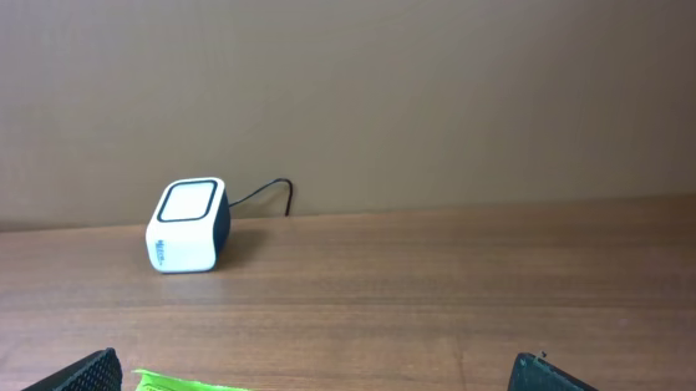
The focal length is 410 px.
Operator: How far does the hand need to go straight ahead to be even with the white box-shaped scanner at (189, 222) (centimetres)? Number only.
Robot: 38.6
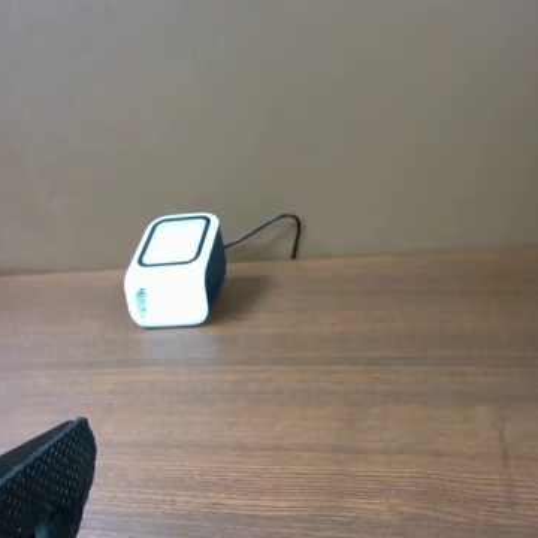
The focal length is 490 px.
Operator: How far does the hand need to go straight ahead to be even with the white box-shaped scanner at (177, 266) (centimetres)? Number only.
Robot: 38.5
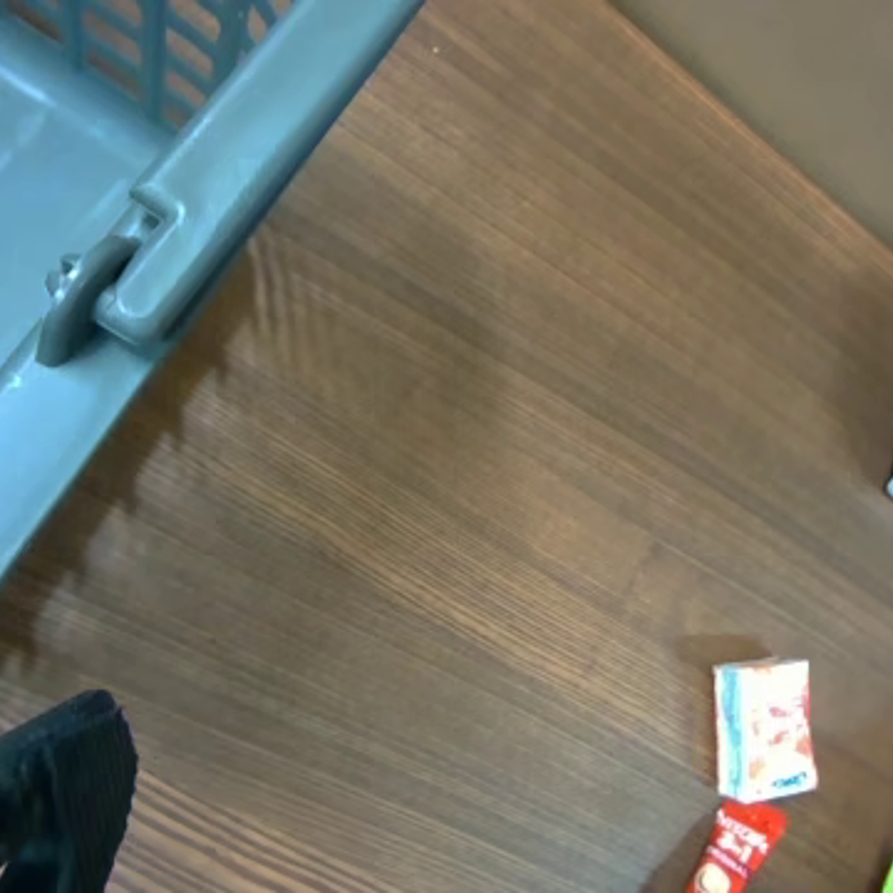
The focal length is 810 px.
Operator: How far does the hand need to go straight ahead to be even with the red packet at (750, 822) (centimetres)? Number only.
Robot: 24.1
